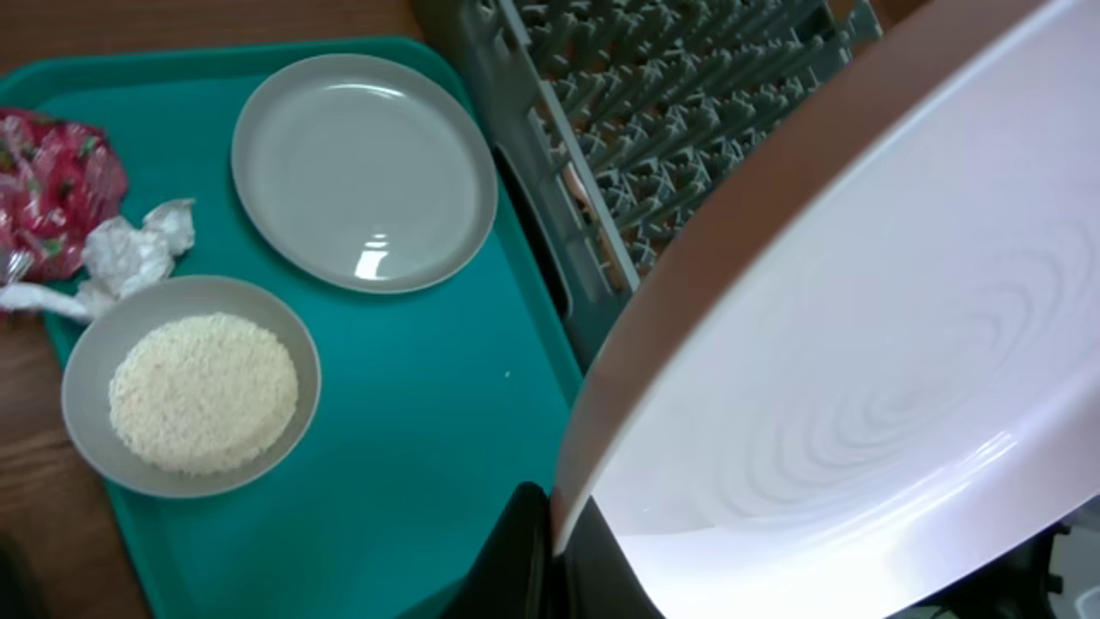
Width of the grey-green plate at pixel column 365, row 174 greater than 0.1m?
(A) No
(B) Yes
B
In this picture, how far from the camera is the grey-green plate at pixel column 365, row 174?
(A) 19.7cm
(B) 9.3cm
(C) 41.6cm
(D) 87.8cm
C
